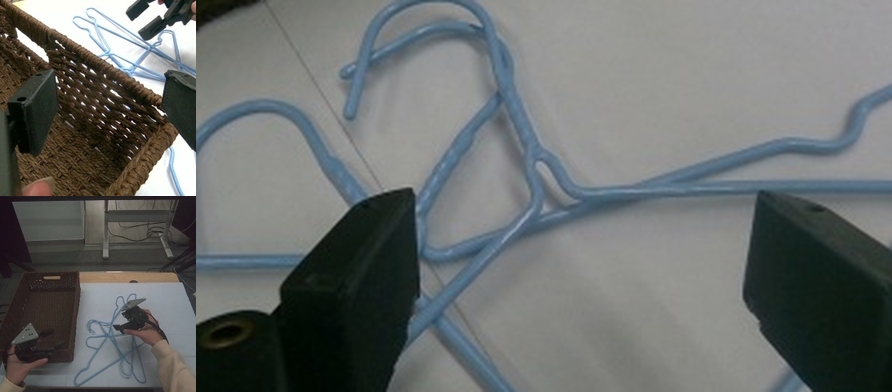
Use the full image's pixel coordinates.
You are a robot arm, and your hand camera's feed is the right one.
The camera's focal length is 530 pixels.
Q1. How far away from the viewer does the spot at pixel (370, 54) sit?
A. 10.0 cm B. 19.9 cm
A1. B.

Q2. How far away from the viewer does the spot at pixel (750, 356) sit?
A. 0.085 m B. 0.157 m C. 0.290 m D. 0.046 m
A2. B.

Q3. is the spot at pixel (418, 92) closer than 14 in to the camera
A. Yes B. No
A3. A.

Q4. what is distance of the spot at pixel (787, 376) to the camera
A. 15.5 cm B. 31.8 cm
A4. A.

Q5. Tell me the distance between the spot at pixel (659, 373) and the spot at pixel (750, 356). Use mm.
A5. 28 mm

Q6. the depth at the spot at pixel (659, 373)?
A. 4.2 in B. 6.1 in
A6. B.

